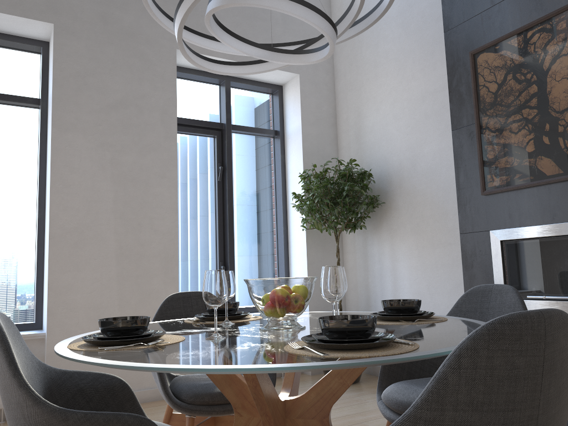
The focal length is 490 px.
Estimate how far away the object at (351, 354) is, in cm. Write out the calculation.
Endpoints: (283, 348), (414, 350)
Physical span ≈ 35.5 cm
Span in pixels = √((414 − 283)² + (350 − 348)²) = 131 px
Distance from the camera = focal length × physical span ÷ span in pixels = 490 × 35.5 ÷ 131 = 132.8 cm
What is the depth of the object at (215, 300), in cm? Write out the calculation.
Endpoints: (214, 269), (214, 341)
Physical span ≈ 23.3 cm
Span in pixels = 341 − 269 = 72 px
Distance from the camera = focal length × physical span ÷ span in pixels = 490 × 23.3 ÷ 72 = 158.6 cm
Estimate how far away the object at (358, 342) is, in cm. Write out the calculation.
Endpoints: (301, 338), (395, 338)
Physical span ≈ 25.7 cm
Span in pixels = 395 − 301 = 94 px
Distance from the camera = focal length × physical span ÷ span in pixels = 490 × 25.7 ÷ 94 = 134.0 cm
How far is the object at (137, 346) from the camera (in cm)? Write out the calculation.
Endpoints: (67, 347), (184, 339)
Physical span ≈ 37.5 cm
Span in pixels = √((184 − 67)² + (347 − 339)²) = 117 px
Distance from the camera = focal length × physical span ÷ span in pixels = 490 × 37.5 ÷ 117 = 157.1 cm
